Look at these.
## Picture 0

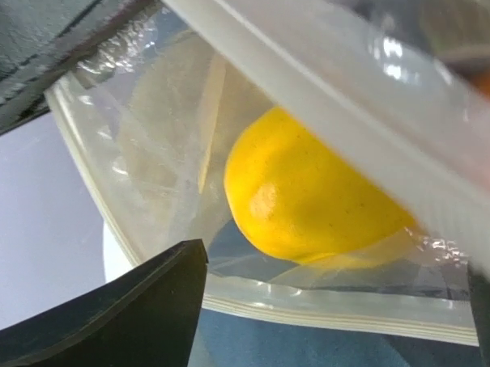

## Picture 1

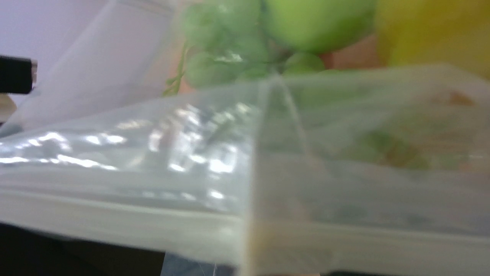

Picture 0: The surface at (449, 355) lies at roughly 19.2 centimeters from the camera.
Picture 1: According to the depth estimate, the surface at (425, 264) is 5.4 centimeters from the camera.
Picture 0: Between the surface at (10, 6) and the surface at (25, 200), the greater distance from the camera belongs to the surface at (25, 200).
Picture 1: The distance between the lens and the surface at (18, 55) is 48.0 centimeters.
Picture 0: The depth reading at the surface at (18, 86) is 10.1 centimeters.
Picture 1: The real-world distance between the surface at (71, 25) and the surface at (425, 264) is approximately 65.6 centimeters.
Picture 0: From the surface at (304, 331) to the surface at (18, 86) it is 16.6 centimeters.
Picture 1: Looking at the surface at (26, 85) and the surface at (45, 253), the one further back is the surface at (26, 85).
